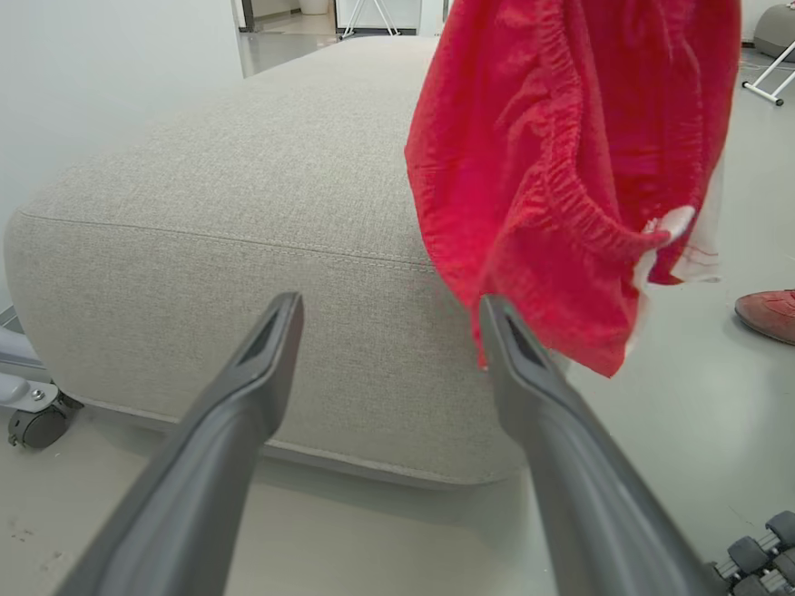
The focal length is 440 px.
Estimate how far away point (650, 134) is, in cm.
19.7
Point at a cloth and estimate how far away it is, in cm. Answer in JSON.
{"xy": [569, 128], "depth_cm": 18.6}
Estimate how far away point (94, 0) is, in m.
0.750
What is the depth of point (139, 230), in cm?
36.9
